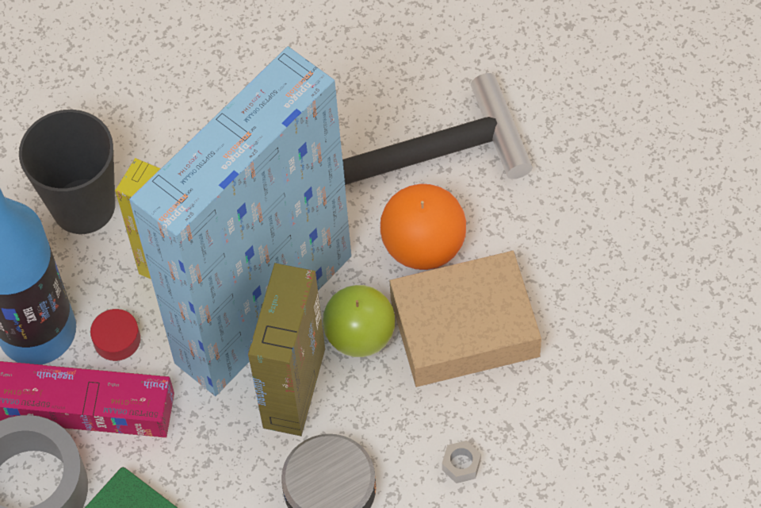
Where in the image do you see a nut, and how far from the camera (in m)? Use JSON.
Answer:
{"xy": [464, 451], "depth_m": 2.018}

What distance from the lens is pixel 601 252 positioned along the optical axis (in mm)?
2121

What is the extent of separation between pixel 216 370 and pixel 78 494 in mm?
168

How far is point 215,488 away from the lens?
202.0 centimetres

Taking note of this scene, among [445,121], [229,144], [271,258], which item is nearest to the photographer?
[229,144]

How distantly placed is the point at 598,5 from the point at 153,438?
2.110 feet

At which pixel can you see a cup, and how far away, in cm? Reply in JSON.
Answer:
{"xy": [69, 163], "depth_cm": 214.9}

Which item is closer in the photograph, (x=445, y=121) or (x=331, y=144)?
(x=331, y=144)

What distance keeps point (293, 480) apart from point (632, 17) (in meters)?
0.617

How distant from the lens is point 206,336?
195.6 centimetres

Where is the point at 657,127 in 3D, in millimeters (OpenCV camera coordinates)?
(275, -126, 2184)

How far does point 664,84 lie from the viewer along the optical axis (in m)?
2.206

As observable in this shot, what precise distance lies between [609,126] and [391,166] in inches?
8.82

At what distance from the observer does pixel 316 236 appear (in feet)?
6.636

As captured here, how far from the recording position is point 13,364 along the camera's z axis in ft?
6.700

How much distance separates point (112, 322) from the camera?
2079 millimetres

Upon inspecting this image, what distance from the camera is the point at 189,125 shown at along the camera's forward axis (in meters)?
2.202

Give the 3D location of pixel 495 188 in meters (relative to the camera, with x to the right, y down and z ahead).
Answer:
(0.112, -0.064, 2.157)

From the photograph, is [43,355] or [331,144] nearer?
[331,144]
